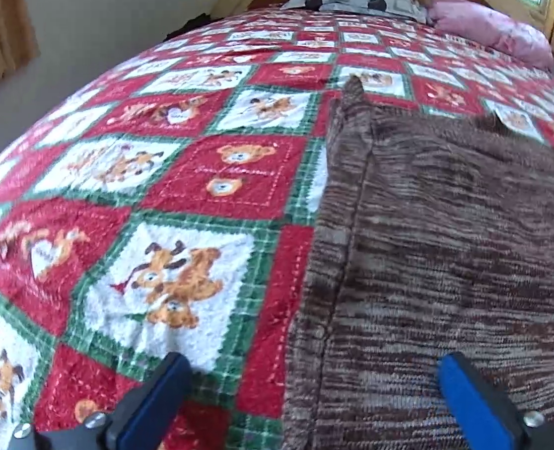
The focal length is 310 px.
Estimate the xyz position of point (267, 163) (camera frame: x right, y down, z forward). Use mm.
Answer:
(-7, -41, 199)

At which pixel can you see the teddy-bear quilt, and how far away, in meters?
(173, 189), 0.186 meters

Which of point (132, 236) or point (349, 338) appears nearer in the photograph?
point (349, 338)

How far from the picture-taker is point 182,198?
17.9cm

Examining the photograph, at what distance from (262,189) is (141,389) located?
12.8 centimetres

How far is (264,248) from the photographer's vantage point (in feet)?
0.480

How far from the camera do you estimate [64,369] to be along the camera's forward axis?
100 millimetres

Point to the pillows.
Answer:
(357,0)

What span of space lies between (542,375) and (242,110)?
0.952ft

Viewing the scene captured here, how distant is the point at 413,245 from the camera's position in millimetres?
123

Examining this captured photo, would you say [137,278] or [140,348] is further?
[137,278]

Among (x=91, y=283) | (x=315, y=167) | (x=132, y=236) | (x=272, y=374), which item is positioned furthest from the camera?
(x=315, y=167)

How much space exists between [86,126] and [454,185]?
36.4 centimetres

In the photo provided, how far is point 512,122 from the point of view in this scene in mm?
269

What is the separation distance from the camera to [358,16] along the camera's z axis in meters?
0.915

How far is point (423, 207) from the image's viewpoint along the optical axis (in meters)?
0.138

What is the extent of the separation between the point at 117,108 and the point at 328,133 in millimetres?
265

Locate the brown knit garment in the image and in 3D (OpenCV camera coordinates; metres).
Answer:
(496, 268), at (0.104, 0.018, 0.116)

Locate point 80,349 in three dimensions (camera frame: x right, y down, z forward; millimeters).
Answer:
(-91, 51, 108)

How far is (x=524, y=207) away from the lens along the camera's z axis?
150mm
